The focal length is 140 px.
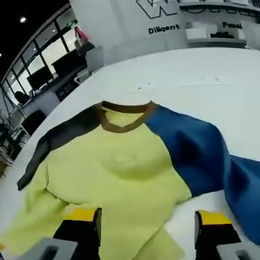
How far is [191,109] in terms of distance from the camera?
261 millimetres

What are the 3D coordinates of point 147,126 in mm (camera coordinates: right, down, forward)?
(31, -6, 254)

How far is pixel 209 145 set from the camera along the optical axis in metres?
0.156

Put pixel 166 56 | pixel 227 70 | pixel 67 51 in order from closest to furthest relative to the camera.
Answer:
pixel 227 70 → pixel 166 56 → pixel 67 51

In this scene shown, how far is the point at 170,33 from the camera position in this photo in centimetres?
194.3

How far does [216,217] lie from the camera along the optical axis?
66 mm

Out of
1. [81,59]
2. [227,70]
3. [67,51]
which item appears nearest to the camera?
[227,70]

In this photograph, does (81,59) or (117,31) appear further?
(81,59)

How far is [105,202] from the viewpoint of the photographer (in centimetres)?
16.2

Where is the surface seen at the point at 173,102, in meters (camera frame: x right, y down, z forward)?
(0.097, -0.063, 0.300)

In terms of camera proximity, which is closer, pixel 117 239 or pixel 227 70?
pixel 117 239

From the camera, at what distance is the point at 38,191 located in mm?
221

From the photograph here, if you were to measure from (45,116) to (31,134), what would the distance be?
0.525m

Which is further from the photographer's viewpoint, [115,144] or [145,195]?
[115,144]

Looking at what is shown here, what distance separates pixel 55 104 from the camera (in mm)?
1949

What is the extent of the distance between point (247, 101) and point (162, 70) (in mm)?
342

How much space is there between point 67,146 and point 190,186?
275 mm

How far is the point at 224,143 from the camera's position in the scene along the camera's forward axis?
0.475 ft

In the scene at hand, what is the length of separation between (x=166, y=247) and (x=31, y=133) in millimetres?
2874

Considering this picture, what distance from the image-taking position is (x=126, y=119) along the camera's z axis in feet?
0.968

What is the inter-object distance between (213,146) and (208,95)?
0.179 m

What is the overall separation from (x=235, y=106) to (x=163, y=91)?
18.5cm

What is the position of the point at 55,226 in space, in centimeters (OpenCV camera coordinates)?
(-12.1, 14.1, 15.5)
